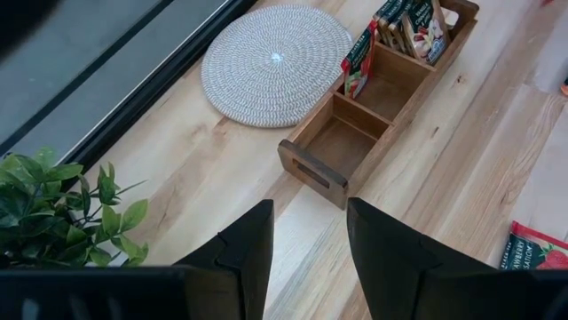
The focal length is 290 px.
[request] Horizontal and vertical move so the jaws point at the plant in centimetres?
[reply] left: 18.1 / down: 6.6
[request] Is the red strawberry tea packet @ (535, 252) located on the left relative to the gripper in this image?
[reply] No
[request] in my own camera frame should I move up or down so I'm pointing straight at the red strawberry tea packet @ (535, 252)
[reply] down
[request] How far does the arm still need to advance before the fingertips are even with the red strawberry tea packet @ (535, 252) in centimetres? Digits only.
[reply] 11.0
